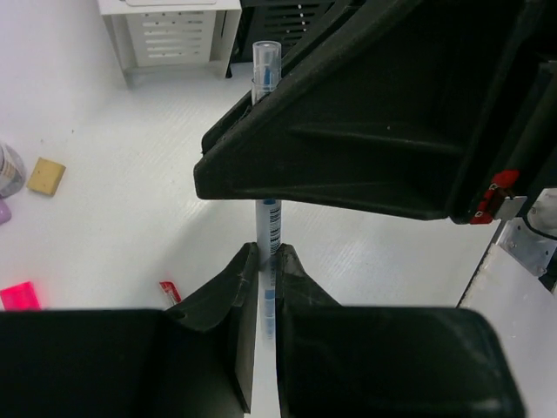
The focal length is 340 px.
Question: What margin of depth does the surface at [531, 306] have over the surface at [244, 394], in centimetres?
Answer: 38.6 cm.

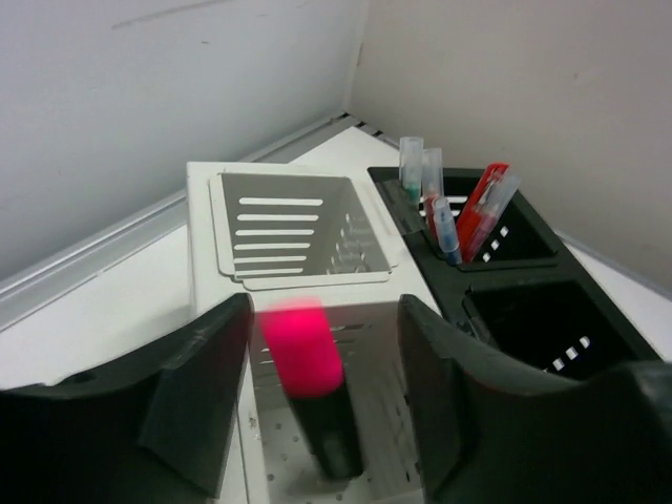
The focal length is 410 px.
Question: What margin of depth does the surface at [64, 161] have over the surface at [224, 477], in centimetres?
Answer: 19.2 cm.

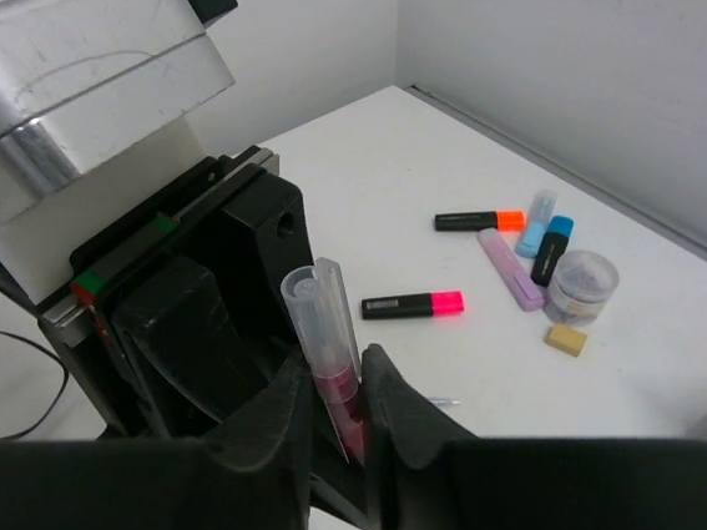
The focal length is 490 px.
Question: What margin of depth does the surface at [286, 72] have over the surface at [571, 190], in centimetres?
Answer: 16.2 cm.

